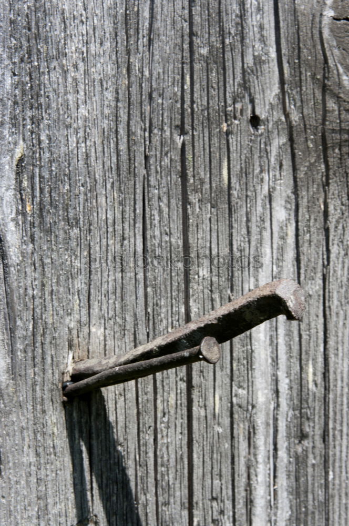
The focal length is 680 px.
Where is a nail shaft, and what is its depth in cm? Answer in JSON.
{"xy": [210, 326], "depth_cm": 19.7}
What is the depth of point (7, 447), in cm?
22.9
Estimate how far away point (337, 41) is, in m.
0.242
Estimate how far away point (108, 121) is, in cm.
23.8
